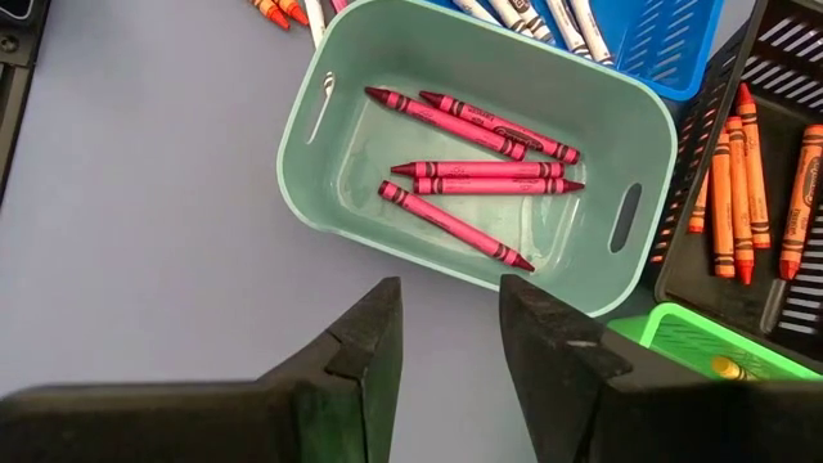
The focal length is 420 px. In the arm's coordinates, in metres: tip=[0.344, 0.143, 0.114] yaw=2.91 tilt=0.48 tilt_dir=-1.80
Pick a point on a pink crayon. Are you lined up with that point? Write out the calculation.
Pink crayon: at (458, 229)
Going straight down, the gripper lands at: (431, 291)
Offset right in the picture ≈ 0.013 m
Offset up in the picture ≈ 0.032 m
Picture right, in the arm's axes = (cos(yaw), sin(yaw)) = (cos(2.91), sin(2.91)) = (-0.973, 0.230)
Picture up, in the arm's axes = (-sin(yaw), cos(yaw)) = (-0.230, -0.973)
Move = offset right · picture right + offset up · picture up = 0.013 · (-0.973, 0.230) + 0.032 · (-0.230, -0.973) = (-0.020, -0.028) m
Target = tip + move = (0.344, 0.143) + (-0.020, -0.028) = (0.324, 0.115) m
Length of the move = √((-0.020)² + (-0.028)²) = 0.034 m
Lined up (within 0.02 m)? 0.034 ≥ 0.02, so no
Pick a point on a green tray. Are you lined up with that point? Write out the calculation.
Green tray: at (404, 45)
Going straight down, the gripper lands at: (431, 291)
Offset right in the picture ≈ -0.014 m
Offset up in the picture ≈ 0.117 m
Picture right, in the arm's axes = (cos(yaw), sin(yaw)) = (cos(2.91), sin(2.91)) = (-0.973, 0.230)
Picture up, in the arm's axes = (-sin(yaw), cos(yaw)) = (-0.230, -0.973)
Move = offset right · picture right + offset up · picture up = -0.014 · (-0.973, 0.230) + 0.117 · (-0.230, -0.973) = (-0.013, -0.117) m
Target = tip + move = (0.344, 0.143) + (-0.013, -0.117) = (0.331, 0.026) m
Length of the move = √((-0.013)² + (-0.117)²) = 0.118 m
Lined up (within 0.02 m)? 0.118 ≥ 0.02, so no
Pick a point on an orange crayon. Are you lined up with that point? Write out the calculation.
Orange crayon: at (747, 109)
Going straight down, the gripper lands at: (431, 291)
Offset right in the picture ≈ 0.172 m
Offset up in the picture ≈ 0.099 m
Picture right, in the arm's axes = (cos(yaw), sin(yaw)) = (cos(2.91), sin(2.91)) = (-0.973, 0.230)
Picture up, in the arm's axes = (-sin(yaw), cos(yaw)) = (-0.230, -0.973)
Move = offset right · picture right + offset up · picture up = 0.172 · (-0.973, 0.230) + 0.099 · (-0.230, -0.973) = (-0.190, -0.057) m
Target = tip + move = (0.344, 0.143) + (-0.190, -0.057) = (0.154, 0.086) m
Length of the move = √((-0.190)² + (-0.057)²) = 0.198 m
Lined up (within 0.02 m)? 0.198 ≥ 0.02, so no
